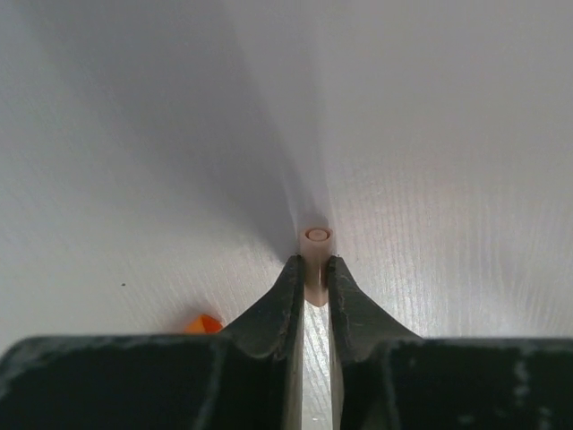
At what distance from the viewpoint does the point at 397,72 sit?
0.112 metres

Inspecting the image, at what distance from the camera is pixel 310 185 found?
0.130m

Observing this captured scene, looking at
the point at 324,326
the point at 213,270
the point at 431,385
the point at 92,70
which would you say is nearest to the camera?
the point at 431,385

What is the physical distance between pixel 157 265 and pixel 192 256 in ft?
0.041

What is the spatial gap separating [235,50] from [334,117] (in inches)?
1.36

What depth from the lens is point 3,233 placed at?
0.420ft

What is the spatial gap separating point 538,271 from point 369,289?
82mm

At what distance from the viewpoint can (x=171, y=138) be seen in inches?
4.60

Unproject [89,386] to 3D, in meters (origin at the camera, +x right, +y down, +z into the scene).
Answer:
(-0.016, 0.014, 0.033)

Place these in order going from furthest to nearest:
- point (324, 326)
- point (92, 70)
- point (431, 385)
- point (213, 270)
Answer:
point (324, 326), point (213, 270), point (92, 70), point (431, 385)

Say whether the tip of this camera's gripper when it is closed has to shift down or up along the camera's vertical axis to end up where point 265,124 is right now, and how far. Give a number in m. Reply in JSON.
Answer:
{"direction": "up", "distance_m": 0.046}

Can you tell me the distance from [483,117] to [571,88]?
1.26 inches

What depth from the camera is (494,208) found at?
0.473ft

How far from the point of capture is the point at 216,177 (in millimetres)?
125

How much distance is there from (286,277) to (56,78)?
0.268 ft

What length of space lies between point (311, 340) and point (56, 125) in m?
0.126

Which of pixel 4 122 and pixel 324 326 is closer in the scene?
pixel 4 122

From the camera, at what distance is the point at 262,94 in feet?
0.369

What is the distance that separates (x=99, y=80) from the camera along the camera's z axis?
10.6cm

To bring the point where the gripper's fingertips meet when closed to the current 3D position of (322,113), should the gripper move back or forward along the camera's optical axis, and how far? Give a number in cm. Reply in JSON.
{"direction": "back", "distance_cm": 3.2}

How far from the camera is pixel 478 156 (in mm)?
131

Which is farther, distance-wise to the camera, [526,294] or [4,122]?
[526,294]

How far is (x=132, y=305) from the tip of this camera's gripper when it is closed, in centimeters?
7.2

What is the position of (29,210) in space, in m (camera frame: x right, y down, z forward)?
(-0.078, -0.001, 0.125)

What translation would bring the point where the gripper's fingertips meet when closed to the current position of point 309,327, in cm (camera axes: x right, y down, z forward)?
(-0.2, 3.1, 1.9)

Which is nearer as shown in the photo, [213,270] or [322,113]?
[322,113]

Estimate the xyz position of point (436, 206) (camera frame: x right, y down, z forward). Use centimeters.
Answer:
(5.7, -0.3, 14.1)
